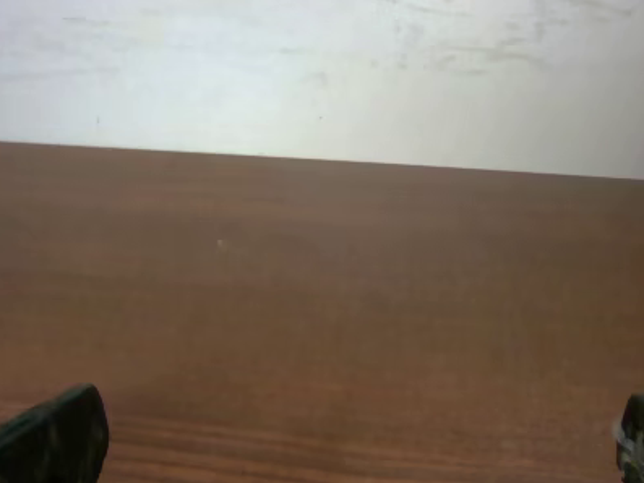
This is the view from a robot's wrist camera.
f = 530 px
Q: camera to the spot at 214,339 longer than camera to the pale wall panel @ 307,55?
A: No
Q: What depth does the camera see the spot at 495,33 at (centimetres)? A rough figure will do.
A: Approx. 53 cm
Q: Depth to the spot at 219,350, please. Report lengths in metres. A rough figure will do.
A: Approx. 0.36 m
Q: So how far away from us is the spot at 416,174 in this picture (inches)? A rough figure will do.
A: Approx. 24 in
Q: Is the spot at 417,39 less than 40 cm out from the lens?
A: No
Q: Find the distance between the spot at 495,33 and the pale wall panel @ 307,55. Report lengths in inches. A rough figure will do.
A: Approx. 8 in
